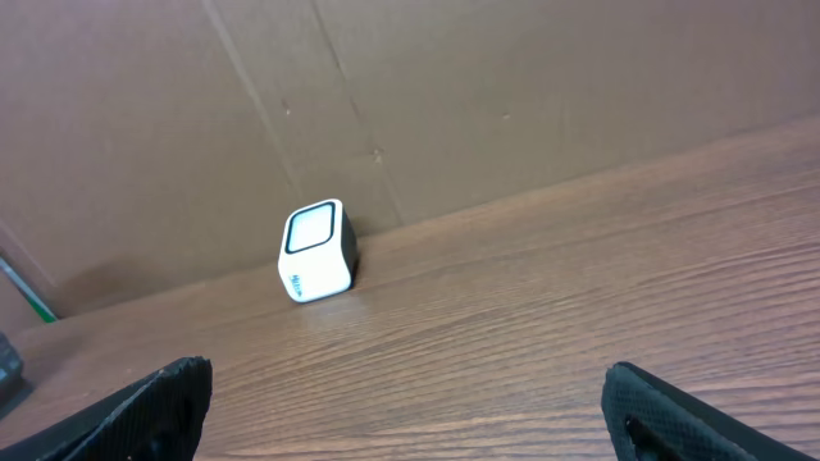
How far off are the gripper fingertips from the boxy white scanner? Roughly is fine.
It measures 0.44 m.
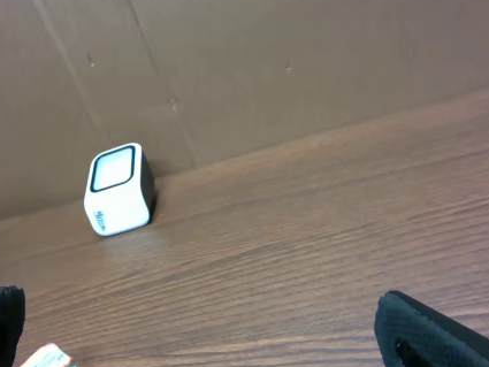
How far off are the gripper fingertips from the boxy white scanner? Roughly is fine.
It measures 0.44 m.
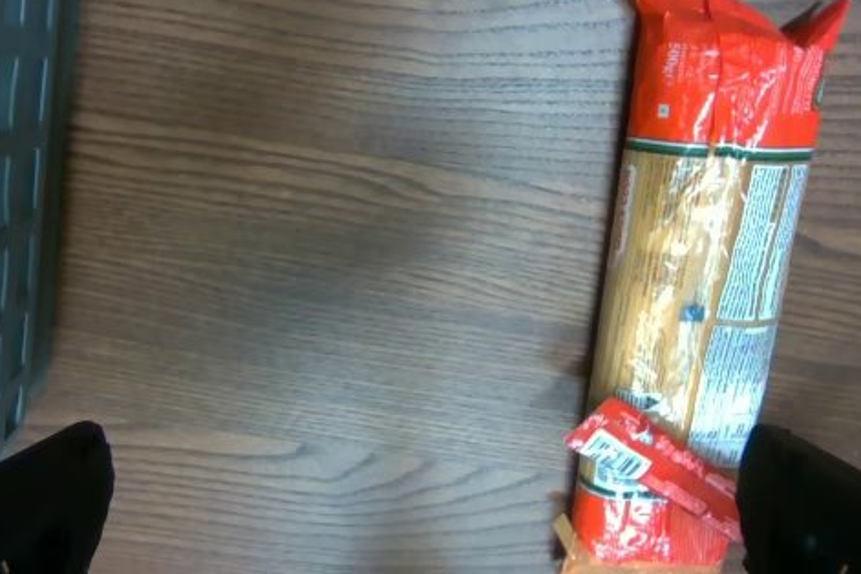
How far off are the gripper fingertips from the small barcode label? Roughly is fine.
It measures 0.24 m.
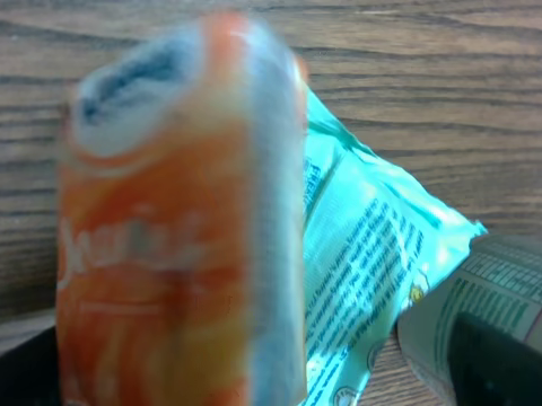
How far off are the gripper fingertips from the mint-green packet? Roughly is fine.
It measures 0.04 m.
